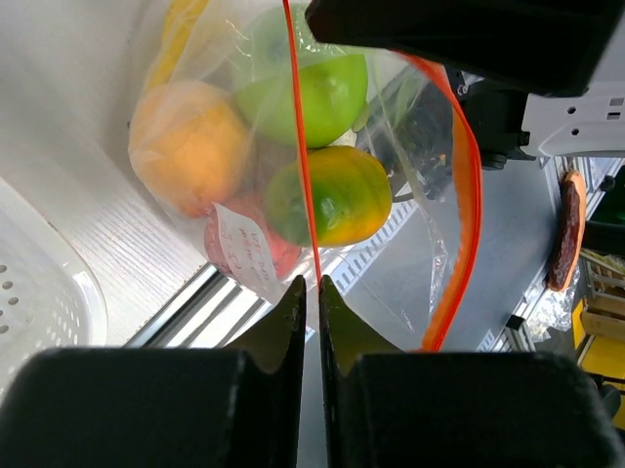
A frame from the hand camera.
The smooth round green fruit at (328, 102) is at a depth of 21.7 centimetres.
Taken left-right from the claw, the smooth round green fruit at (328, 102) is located 1.0 centimetres right.
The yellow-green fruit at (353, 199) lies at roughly 21.7 centimetres from the camera.
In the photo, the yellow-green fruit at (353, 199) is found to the right of the gripper.
